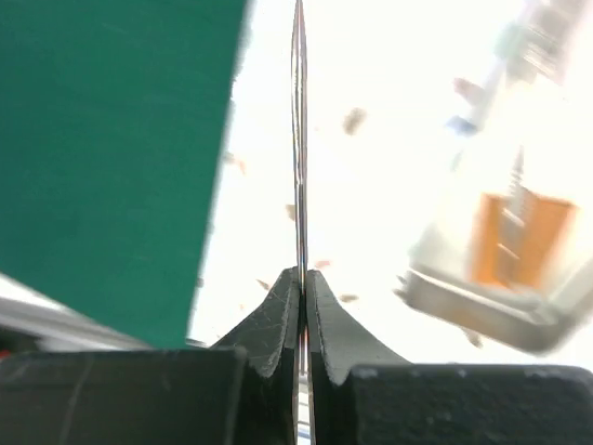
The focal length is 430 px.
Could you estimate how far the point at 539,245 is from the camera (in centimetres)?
21.2

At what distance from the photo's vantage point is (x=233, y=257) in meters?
0.294

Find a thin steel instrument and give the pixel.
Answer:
[300, 135]

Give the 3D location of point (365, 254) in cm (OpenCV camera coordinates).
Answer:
(4.1, 1.9, 25.4)

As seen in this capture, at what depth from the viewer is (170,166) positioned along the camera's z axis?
26.5 centimetres

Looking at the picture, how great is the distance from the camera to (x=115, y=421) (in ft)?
0.102

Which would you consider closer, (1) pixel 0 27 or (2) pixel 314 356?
(2) pixel 314 356

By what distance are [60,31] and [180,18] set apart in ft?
0.257

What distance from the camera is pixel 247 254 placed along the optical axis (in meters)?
0.288

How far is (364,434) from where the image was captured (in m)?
0.032

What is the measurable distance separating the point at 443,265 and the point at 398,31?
12.7cm

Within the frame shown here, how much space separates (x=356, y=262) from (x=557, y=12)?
0.158 meters

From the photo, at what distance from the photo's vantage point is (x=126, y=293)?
0.360 m

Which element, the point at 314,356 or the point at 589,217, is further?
the point at 589,217

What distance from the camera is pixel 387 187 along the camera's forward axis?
22.5cm

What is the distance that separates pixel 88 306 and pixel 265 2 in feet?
1.049

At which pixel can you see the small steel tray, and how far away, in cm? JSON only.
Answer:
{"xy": [499, 314], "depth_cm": 24.4}

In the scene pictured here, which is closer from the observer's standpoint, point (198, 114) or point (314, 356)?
point (314, 356)

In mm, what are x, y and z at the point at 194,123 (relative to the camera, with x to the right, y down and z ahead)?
(-58, -55, 242)
